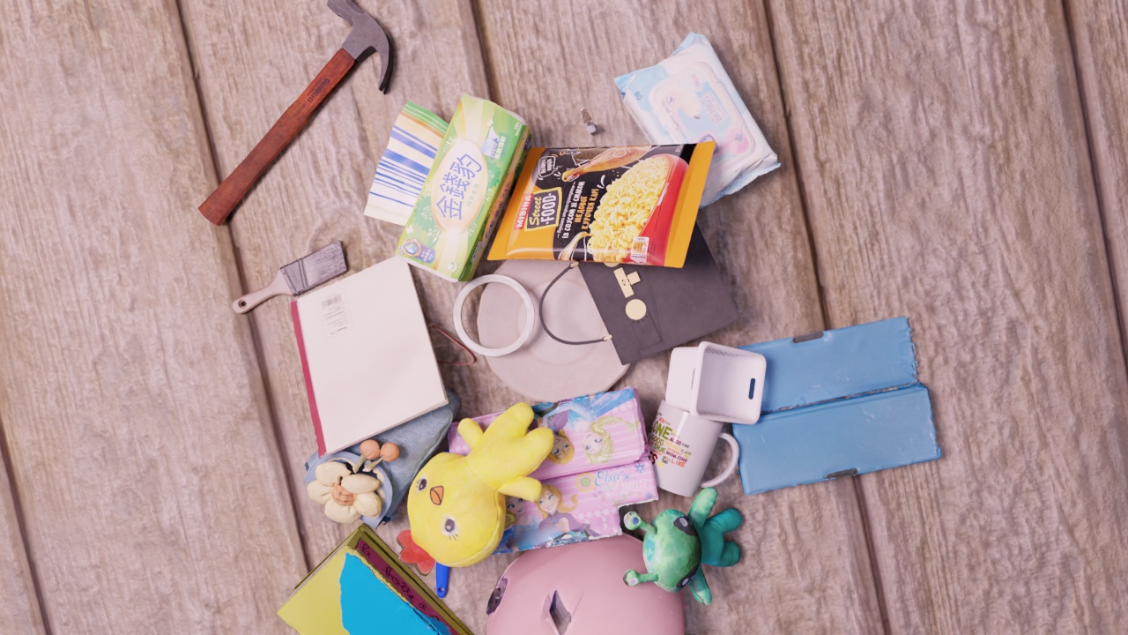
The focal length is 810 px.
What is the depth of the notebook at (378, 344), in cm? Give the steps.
Edges: (342, 278), (385, 431)
True size: about 17.7 cm
Apparent size = sqrt((385 - 342)^2 + (431 - 278)^2) = 159 px
Distance = focal length * true size / apparent size = 810 * 17.7 / 159 = 90.2 cm
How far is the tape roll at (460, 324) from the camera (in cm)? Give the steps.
Edges: (452, 315), (538, 315)
True size: about 9.8 cm
Apparent size = 538 - 452 = 86 px
Distance = focal length * true size / apparent size = 810 * 9.8 / 86 = 92.3 cm
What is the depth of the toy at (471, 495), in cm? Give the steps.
Edges: (533, 409), (416, 545)
True size: about 19.3 cm
Apparent size = sqrt((533 - 416)^2 + (545 - 409)^2) = 179 px
Distance = focal length * true size / apparent size = 810 * 19.3 / 179 = 87.3 cm
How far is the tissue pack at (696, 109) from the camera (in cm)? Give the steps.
Edges: (659, 61), (736, 192)
True size: about 17.0 cm
Apparent size = sqrt((736 - 659)^2 + (192 - 61)^2) = 152 px
Distance = focal length * true size / apparent size = 810 * 17.0 / 152 = 90.6 cm
